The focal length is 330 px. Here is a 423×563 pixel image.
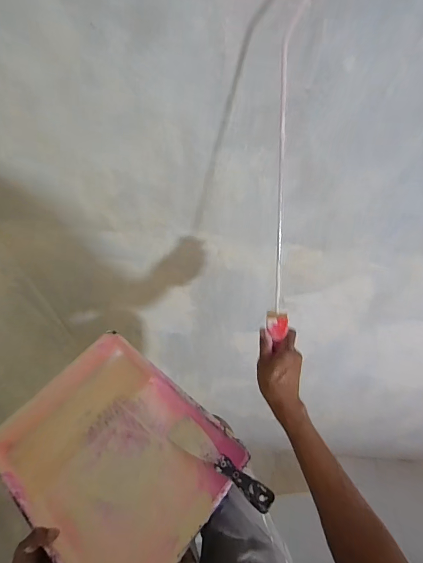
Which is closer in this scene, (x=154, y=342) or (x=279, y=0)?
(x=279, y=0)

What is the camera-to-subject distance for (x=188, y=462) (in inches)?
21.28

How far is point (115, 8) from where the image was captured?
0.393 metres

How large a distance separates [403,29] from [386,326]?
70.7 centimetres

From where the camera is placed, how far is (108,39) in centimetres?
42.1

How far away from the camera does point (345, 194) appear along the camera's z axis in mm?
578

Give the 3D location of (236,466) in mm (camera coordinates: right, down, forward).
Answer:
(39, 284, 504)

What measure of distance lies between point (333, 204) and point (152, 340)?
68.4 cm

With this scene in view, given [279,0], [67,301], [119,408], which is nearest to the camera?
[279,0]

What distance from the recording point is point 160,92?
469 mm

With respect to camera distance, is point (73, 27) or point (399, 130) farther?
point (399, 130)

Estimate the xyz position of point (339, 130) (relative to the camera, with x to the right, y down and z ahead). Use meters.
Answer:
(0.189, -0.222, 0.485)

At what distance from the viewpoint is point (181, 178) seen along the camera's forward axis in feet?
1.896

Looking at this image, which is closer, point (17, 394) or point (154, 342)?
point (17, 394)

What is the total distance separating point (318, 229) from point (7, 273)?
69.6cm

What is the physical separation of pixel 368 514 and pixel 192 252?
1.710 feet

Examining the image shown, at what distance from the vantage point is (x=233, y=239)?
677mm

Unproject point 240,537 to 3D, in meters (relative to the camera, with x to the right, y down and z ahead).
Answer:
(0.042, 0.377, 0.485)

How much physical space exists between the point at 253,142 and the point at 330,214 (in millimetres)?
210

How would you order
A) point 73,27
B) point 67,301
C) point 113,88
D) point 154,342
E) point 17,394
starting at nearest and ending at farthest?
point 73,27 → point 113,88 → point 17,394 → point 67,301 → point 154,342

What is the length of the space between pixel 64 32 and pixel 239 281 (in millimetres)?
557

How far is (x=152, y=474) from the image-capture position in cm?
53.5

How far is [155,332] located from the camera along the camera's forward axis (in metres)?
1.008
